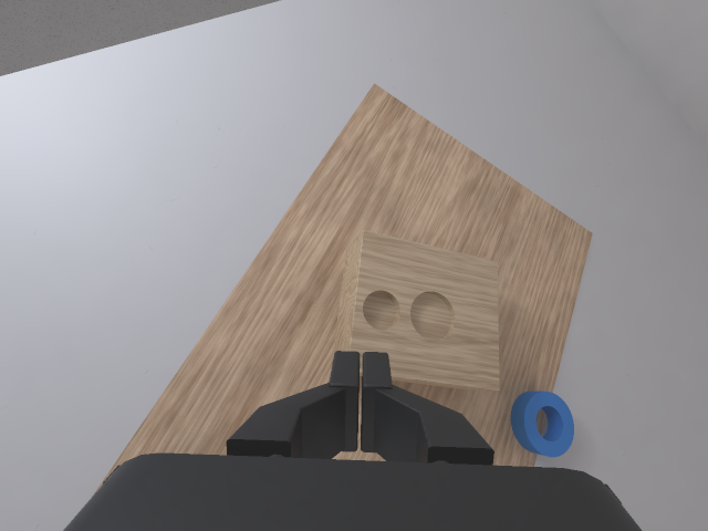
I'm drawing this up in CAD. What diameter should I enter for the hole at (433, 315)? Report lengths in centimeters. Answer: about 4 centimetres
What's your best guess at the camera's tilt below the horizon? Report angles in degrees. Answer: about 66°
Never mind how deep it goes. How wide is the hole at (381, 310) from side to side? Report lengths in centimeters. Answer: about 3 centimetres
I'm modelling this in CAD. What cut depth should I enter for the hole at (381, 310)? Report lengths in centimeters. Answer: about 1 centimetre
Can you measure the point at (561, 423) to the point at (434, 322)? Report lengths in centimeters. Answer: about 18 centimetres
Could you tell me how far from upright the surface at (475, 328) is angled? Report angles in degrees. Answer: about 90°
